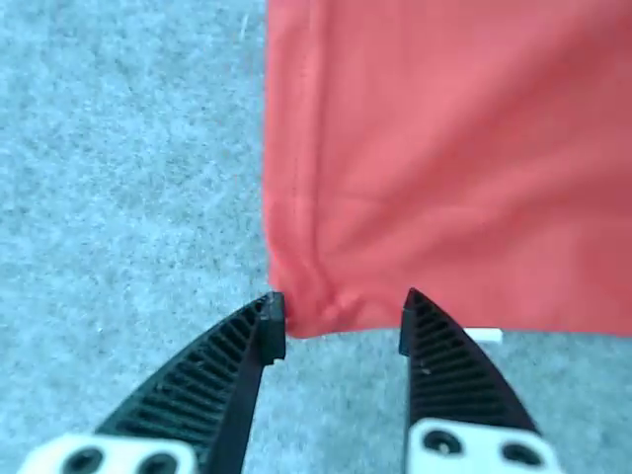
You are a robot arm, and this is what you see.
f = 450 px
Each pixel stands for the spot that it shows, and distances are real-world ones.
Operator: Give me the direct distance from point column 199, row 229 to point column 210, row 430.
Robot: 8.3cm
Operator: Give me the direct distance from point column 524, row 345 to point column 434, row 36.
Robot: 11.1cm
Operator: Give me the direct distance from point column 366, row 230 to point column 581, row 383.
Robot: 10.5cm
